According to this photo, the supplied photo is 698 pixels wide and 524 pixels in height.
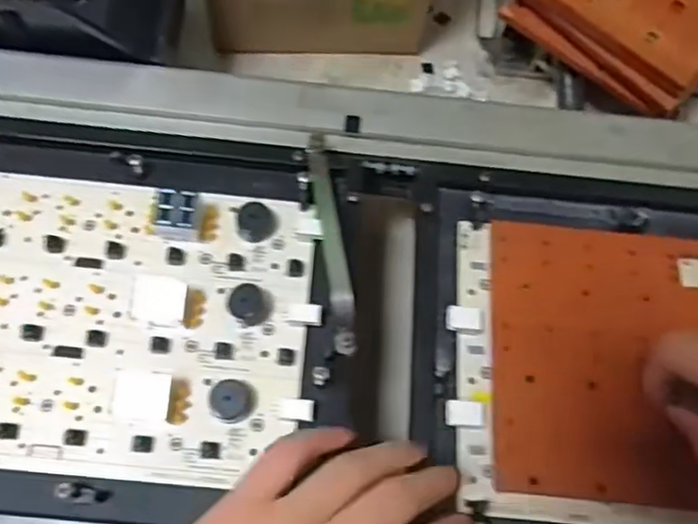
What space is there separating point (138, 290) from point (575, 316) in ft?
0.803

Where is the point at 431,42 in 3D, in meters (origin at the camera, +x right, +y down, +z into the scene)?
(0.074, -0.200, 0.589)

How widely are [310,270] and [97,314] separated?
0.398ft

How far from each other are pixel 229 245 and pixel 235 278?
2.1 centimetres

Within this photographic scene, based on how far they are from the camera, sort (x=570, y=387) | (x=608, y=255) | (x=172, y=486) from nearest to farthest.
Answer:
(x=172, y=486)
(x=570, y=387)
(x=608, y=255)

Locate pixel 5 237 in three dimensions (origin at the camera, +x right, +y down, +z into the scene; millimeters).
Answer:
(-197, -14, 350)

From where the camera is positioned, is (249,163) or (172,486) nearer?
(172,486)

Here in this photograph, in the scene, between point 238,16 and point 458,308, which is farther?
point 238,16

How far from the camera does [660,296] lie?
0.365 metres

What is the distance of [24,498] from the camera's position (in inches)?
11.34

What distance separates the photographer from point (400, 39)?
1.759ft

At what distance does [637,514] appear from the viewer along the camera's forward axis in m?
0.324

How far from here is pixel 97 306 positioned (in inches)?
13.39

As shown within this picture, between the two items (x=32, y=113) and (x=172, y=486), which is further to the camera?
(x=32, y=113)

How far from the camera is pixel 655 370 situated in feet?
1.041

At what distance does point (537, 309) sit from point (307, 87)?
194 millimetres

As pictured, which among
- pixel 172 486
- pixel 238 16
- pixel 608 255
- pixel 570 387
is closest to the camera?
pixel 172 486

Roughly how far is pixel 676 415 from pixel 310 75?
0.397m

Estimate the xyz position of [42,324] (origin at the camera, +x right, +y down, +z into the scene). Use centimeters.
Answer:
(-16.7, 3.4, 33.2)

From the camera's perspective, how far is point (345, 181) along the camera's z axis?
0.380 meters

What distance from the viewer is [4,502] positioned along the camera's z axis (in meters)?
0.286

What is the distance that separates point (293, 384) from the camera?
0.336m

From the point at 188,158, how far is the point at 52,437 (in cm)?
17.9
